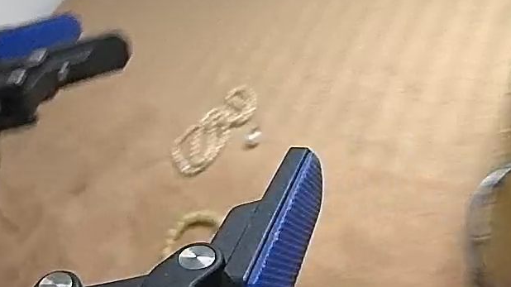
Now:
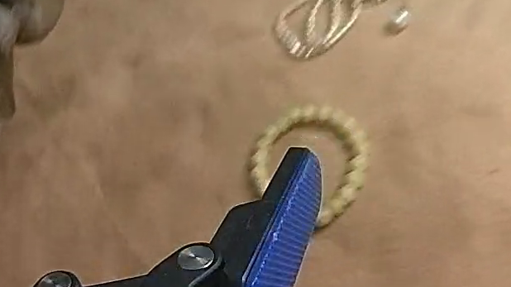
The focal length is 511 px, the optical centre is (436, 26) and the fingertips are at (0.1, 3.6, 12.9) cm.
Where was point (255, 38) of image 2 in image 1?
[159, 163]
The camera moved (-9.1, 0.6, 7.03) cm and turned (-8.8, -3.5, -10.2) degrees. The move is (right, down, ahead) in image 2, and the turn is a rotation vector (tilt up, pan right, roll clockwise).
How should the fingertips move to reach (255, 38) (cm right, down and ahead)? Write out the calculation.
Match in image 1: (159, 163)
Lens distortion: too large to triangulate
Depth ≈ 28.0 cm
Right of the camera ≈ -10.4 cm
Down from the camera ≈ 0.7 cm
Offset = (right, down, depth) − fingertips = (-10.4, 0.7, 28.0) − (0.1, 3.6, 12.9) = (-10.5, -2.9, 15.1) cm
Between the fingers? no
